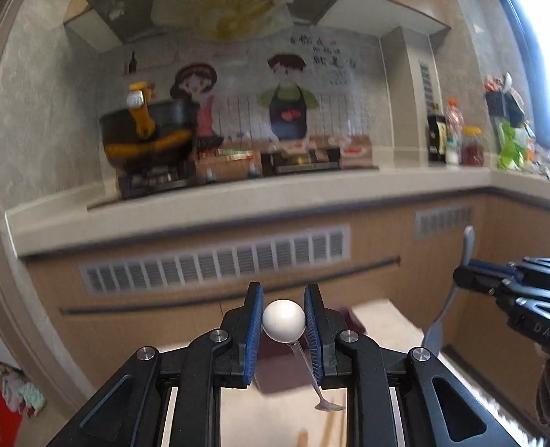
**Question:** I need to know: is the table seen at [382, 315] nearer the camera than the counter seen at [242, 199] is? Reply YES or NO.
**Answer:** NO

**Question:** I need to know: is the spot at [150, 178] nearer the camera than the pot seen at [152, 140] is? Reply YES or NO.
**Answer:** NO

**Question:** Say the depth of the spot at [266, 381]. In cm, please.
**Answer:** Somewhere near 31.5 centimeters.

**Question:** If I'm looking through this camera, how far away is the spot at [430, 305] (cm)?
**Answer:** I'd estimate 62.7 centimeters.

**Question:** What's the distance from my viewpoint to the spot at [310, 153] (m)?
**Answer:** 0.709 meters, roughly.

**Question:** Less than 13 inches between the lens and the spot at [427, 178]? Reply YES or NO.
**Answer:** NO

